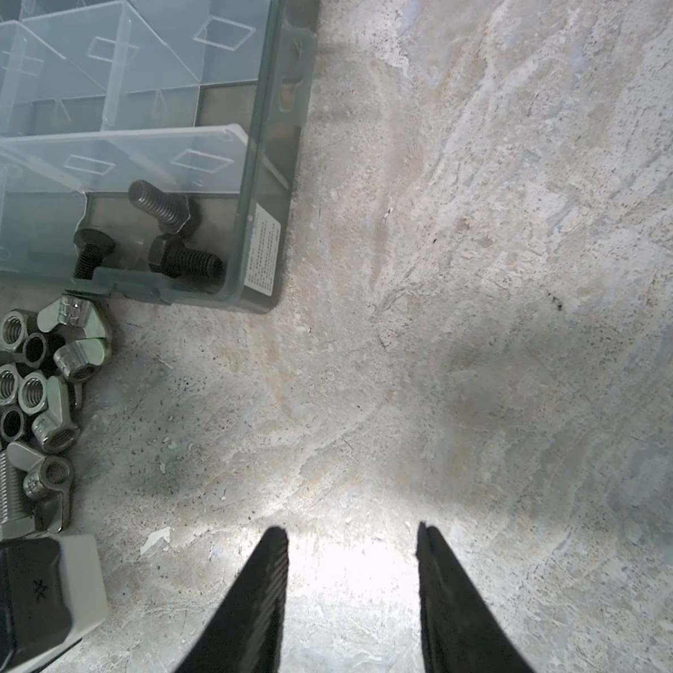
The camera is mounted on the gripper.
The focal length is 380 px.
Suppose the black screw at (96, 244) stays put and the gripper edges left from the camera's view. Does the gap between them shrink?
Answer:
Yes.
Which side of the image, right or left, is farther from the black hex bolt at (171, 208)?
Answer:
Right.
